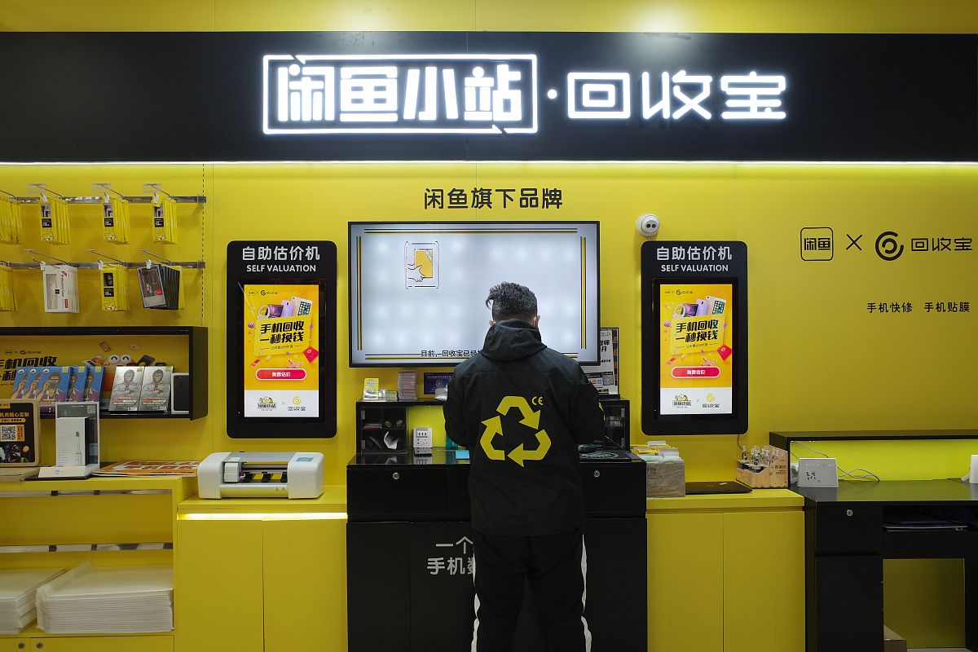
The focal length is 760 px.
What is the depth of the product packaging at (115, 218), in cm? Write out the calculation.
Edge pixels: (113, 193), (116, 243)
Physical size ≈ 22.1 cm
Size in pixels = √((116 − 113)² + (243 − 193)²) = 50 px
Depth = focal length × physical size / size in pixels = 760 × 22.1 / 50 = 335.9 cm
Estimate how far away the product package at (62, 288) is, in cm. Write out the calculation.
Edge pixels: (60, 263), (60, 313)
Physical size ≈ 21.7 cm
Size in pixels = 313 − 263 = 50 px
Depth = focal length × physical size / size in pixels = 760 × 21.7 / 50 = 329.8 cm
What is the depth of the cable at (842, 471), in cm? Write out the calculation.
Edge pixels: (792, 458), (880, 477)
Physical size ≈ 41.5 cm
Size in pixels = √((880 − 792)² + (477 − 458)²) = 90 px
Depth = focal length × physical size / size in pixels = 760 × 41.5 / 90 = 350.4 cm
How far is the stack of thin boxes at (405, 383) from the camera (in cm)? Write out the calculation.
Edge pixels: (407, 370), (407, 401)
Physical size ≈ 14.0 cm
Size in pixels = 401 − 370 = 31 px
Depth = focal length × physical size / size in pixels = 760 × 14.0 / 31 = 343.2 cm
